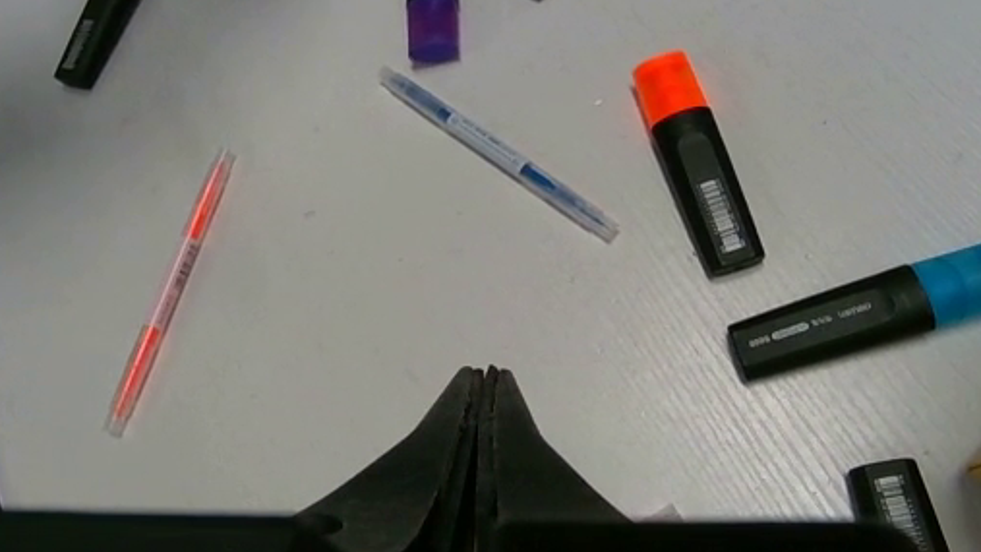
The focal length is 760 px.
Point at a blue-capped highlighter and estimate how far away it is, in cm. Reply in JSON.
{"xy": [910, 301], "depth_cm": 28.5}
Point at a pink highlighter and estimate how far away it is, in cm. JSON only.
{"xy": [889, 490], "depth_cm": 26.9}
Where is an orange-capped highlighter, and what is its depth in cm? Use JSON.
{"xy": [699, 171], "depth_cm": 32.3}
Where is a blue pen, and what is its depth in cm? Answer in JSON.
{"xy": [403, 88], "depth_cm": 38.7}
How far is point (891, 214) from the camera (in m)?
0.312
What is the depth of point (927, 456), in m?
0.280
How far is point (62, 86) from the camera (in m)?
0.454
